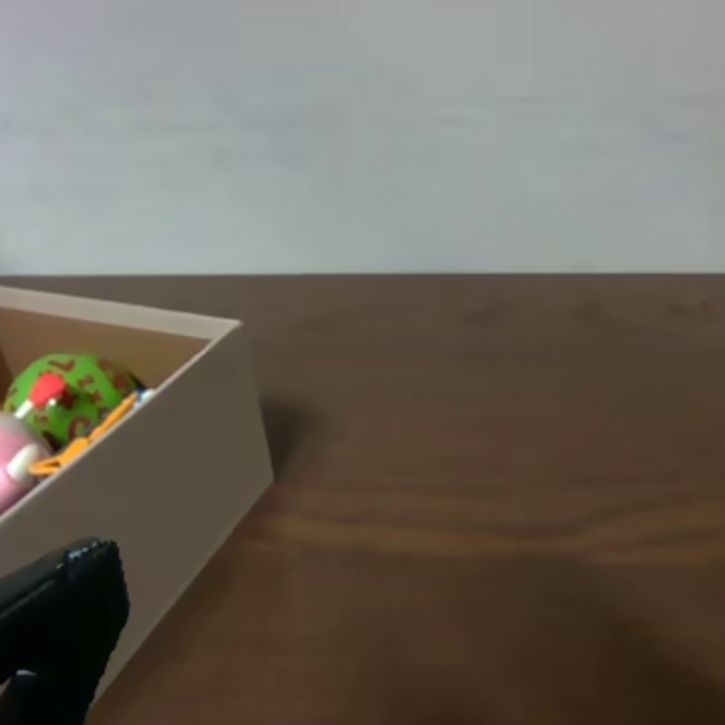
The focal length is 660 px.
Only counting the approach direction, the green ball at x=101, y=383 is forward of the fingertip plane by 226 mm.
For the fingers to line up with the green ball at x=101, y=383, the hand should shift 168 mm left.
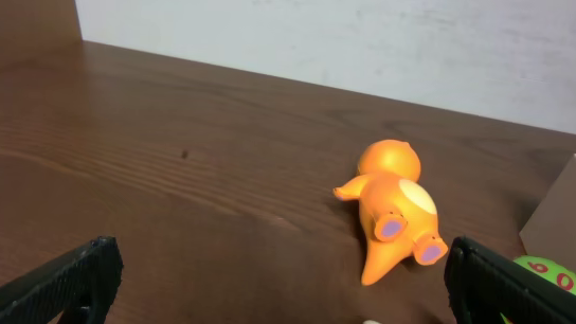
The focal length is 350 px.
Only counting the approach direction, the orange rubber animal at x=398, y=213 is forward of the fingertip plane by 143 mm.
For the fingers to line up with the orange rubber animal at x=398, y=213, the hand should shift 95 mm right.
